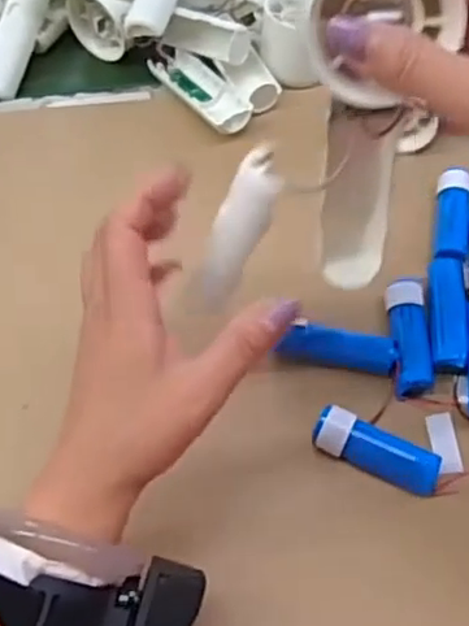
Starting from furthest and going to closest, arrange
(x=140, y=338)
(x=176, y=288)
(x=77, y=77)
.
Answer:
(x=77, y=77), (x=176, y=288), (x=140, y=338)

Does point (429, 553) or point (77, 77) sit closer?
point (429, 553)

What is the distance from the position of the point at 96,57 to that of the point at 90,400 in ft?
1.260

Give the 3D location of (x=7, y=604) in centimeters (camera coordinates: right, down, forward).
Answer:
(-9.0, 11.6, 31.2)

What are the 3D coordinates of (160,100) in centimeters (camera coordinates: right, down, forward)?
(-5.6, -16.3, 58.5)

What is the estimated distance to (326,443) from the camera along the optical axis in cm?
42.9

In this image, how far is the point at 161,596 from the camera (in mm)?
345

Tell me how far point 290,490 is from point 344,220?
17.2cm

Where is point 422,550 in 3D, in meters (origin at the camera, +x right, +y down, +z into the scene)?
(0.107, 0.134, 0.428)

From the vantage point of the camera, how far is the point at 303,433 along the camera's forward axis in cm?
44.5

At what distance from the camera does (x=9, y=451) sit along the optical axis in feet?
1.446

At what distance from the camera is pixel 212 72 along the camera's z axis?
1.891 feet

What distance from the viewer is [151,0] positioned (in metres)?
0.561

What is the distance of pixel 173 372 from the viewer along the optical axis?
322 mm

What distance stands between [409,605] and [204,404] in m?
0.194

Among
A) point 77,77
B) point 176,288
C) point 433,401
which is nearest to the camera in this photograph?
point 176,288

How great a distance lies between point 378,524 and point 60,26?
1.490 ft

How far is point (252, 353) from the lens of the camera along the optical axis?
32.6 cm

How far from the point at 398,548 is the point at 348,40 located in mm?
288

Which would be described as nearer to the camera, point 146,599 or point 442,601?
point 146,599

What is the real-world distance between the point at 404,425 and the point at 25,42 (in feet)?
1.351

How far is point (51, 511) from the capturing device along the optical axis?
0.329m
